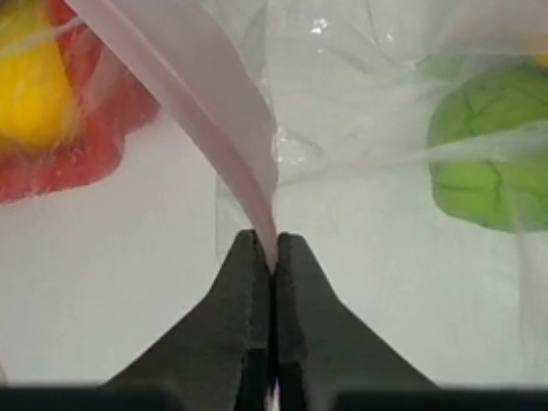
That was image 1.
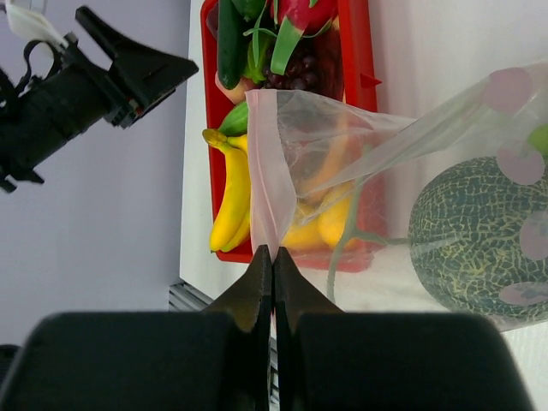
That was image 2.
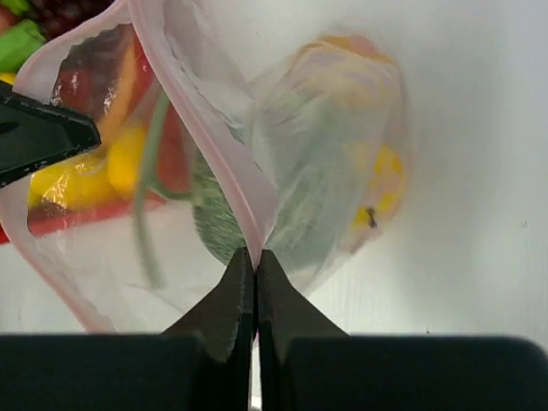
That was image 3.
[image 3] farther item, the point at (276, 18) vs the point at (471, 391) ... The point at (276, 18).
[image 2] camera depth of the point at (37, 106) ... 0.307 m.
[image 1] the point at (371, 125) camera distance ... 0.378 m.
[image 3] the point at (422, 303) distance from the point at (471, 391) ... 0.387 m.
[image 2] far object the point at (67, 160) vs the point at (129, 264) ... The point at (129, 264).
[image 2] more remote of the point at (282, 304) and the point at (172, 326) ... The point at (282, 304).
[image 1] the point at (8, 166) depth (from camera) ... 0.386 m.
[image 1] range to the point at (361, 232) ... 0.400 m.
